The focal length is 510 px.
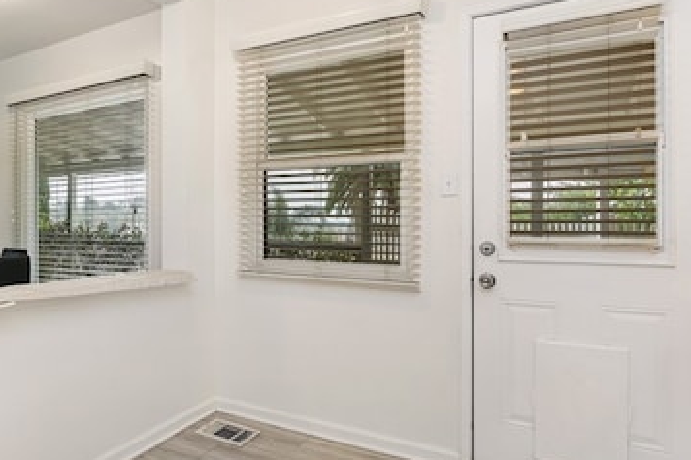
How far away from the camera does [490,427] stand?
250 cm

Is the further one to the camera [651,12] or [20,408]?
[651,12]

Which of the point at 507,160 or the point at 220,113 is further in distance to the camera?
the point at 220,113

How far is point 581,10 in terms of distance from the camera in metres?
2.35

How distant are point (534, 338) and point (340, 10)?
1.84m

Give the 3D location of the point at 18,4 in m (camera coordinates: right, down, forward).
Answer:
(-2.10, -1.45, 2.96)

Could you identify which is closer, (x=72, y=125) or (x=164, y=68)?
(x=164, y=68)

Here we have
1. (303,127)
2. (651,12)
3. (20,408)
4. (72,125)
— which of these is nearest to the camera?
(20,408)

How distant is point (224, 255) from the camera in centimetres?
302

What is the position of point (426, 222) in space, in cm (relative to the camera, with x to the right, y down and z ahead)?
(36, -4, 259)

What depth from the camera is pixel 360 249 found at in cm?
271

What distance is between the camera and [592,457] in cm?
234

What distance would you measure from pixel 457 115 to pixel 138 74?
6.89 ft

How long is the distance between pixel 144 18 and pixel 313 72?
1.47m

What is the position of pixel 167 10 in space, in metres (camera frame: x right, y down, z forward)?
(-1.03, -1.26, 2.81)

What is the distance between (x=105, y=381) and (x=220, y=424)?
2.66 feet

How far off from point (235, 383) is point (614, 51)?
2458mm

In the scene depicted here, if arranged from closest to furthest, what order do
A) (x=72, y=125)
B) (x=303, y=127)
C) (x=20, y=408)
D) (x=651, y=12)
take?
(x=20, y=408) → (x=651, y=12) → (x=303, y=127) → (x=72, y=125)

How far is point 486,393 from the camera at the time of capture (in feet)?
8.21

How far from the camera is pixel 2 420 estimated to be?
1745 millimetres

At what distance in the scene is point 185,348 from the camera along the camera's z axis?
2.80 meters

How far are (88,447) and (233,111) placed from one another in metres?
1.94

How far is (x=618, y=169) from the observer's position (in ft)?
7.63
